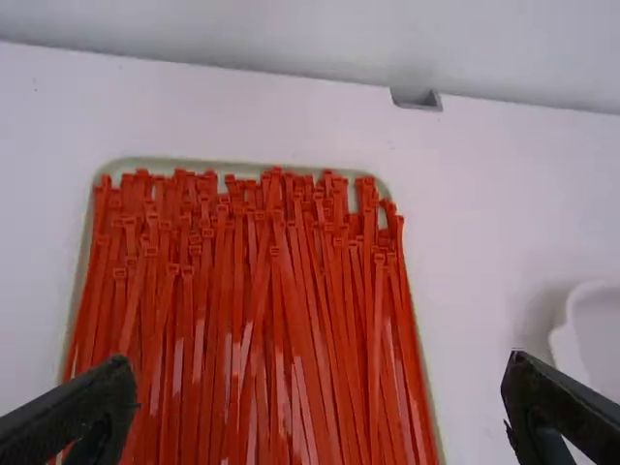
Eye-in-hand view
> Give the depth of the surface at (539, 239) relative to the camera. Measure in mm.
408
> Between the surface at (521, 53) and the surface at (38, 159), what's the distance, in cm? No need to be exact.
53
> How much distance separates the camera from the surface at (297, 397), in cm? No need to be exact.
27
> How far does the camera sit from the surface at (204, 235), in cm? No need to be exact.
29
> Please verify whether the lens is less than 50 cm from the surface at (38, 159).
Yes.
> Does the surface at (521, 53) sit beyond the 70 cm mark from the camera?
No.
